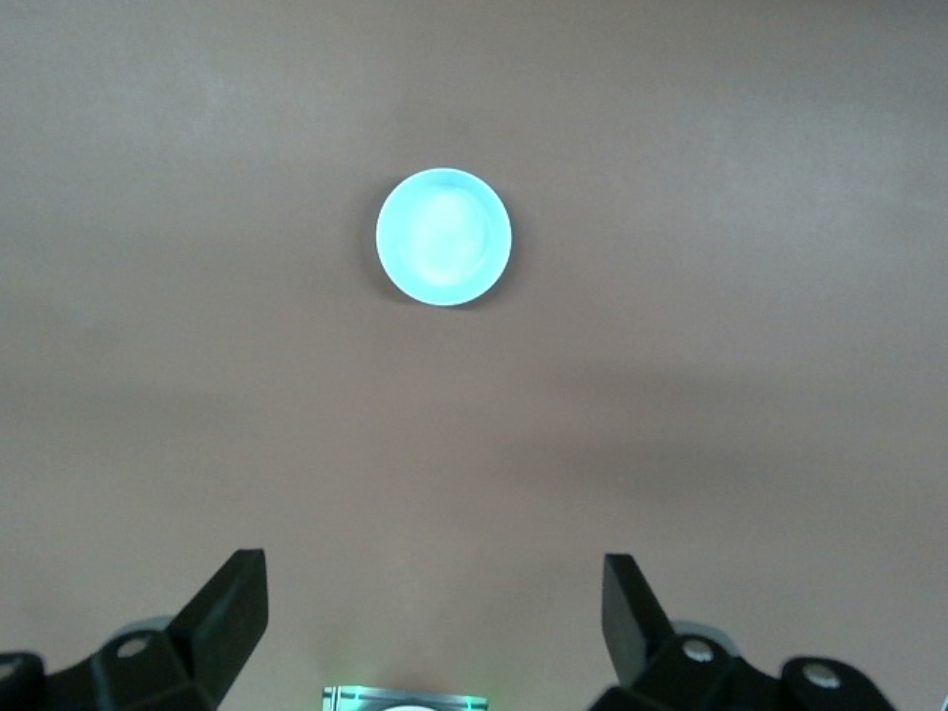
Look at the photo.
The distance between the lens and the blue bowl located at (442, 230) is 54.6 centimetres.
The breadth of the blue bowl located at (442, 230) is about 12.0 centimetres.
